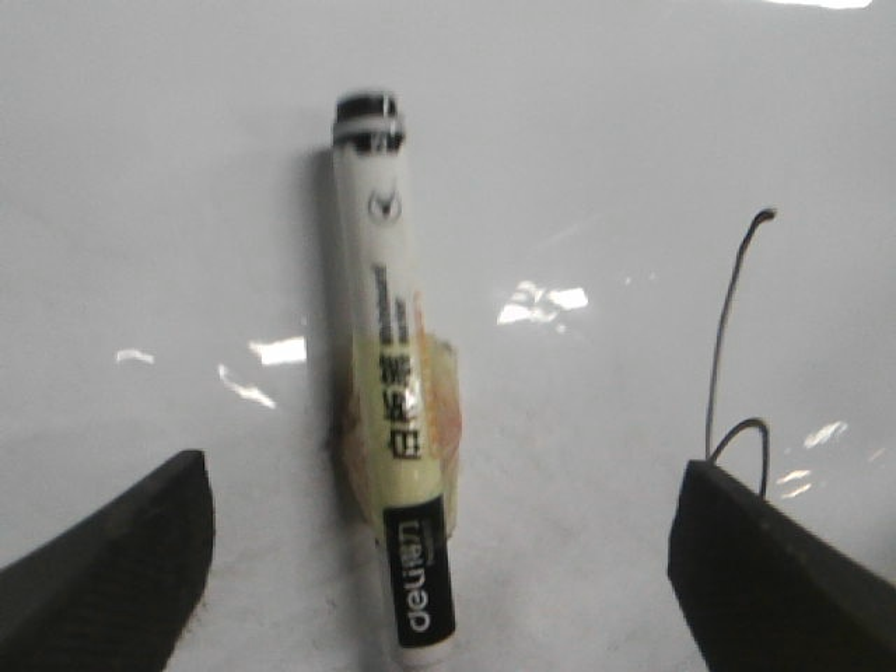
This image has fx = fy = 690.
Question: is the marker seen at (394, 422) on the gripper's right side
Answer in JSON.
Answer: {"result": false}

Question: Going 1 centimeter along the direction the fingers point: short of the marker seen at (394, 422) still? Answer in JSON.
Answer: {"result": true}

